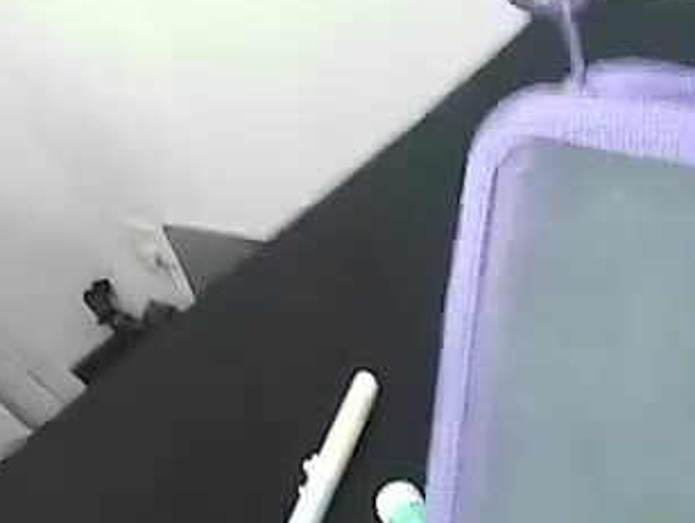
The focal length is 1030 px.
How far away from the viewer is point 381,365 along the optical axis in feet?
1.760

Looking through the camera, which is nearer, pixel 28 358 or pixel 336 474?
pixel 336 474

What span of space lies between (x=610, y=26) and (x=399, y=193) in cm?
23.2

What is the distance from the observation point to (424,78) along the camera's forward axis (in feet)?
4.191

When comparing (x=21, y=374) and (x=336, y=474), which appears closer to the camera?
(x=336, y=474)

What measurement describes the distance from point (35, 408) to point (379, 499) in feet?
1.367

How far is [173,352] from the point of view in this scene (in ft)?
2.059

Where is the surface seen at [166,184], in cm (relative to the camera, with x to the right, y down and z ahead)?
(-36.6, -15.6, 206.6)

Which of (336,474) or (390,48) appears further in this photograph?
(390,48)

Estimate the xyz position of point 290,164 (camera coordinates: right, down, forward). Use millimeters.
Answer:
(-92, -158, 1674)

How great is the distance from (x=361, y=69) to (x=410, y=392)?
3.009ft

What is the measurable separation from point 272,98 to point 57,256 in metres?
0.695

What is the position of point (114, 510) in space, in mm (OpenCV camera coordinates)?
(-121, 129, 522)

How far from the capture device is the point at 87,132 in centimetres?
198.5

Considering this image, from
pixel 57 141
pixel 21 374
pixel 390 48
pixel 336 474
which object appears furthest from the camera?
pixel 57 141

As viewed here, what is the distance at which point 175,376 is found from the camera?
0.608 meters

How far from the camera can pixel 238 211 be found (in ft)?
6.425

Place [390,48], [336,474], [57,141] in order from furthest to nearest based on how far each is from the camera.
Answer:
1. [57,141]
2. [390,48]
3. [336,474]

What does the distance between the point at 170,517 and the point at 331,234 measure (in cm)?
23.4

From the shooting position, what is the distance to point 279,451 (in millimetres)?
510

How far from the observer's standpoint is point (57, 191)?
6.562ft

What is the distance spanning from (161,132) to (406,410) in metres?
1.577

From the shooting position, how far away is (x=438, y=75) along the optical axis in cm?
125.4
